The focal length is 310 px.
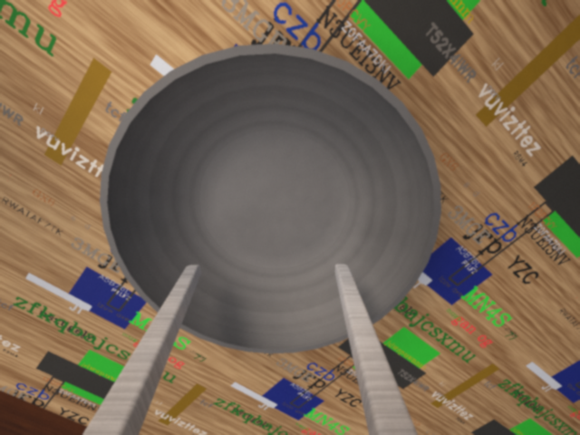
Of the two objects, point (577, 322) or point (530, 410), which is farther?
point (530, 410)

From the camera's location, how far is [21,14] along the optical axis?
0.132 metres

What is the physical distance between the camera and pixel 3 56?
13.9 centimetres

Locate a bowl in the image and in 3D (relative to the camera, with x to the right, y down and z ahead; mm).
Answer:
(270, 195), at (-10, -12, 163)

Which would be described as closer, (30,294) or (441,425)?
(30,294)

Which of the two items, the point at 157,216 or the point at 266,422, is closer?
the point at 157,216

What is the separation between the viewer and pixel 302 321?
174mm

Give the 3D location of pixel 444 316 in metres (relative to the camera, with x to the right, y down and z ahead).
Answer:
(0.101, 0.065, 0.204)

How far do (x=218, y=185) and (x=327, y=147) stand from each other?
0.192 ft

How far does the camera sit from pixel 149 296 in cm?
15.2

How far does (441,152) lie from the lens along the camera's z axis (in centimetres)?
15.8

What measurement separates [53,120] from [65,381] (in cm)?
19.0

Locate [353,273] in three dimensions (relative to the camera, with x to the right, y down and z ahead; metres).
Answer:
(0.035, 0.031, 0.171)

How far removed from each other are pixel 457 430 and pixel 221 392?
19.5cm

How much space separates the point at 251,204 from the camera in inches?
6.50

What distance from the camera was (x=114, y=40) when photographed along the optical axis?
0.136 m

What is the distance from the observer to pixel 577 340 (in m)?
0.214

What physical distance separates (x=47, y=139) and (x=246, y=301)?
0.130m
